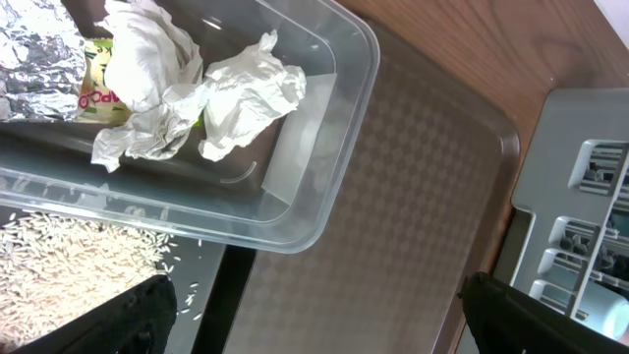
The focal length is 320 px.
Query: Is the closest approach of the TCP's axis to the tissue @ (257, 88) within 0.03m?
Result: No.
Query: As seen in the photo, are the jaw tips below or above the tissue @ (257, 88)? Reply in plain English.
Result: In the photo, the jaw tips are below the tissue @ (257, 88).
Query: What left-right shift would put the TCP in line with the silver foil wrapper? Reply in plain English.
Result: Seen from the wrist camera, the silver foil wrapper is offset from the fingertips by 0.150m left.
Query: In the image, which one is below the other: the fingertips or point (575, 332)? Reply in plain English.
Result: Point (575, 332) appears below the fingertips in the image.
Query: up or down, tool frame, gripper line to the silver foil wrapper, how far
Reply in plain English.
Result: From the hand camera's perspective, the silver foil wrapper is offset from the gripper centerline by 0.053m up.
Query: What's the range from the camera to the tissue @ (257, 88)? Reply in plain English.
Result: The distance from the camera to the tissue @ (257, 88) is 0.185m.
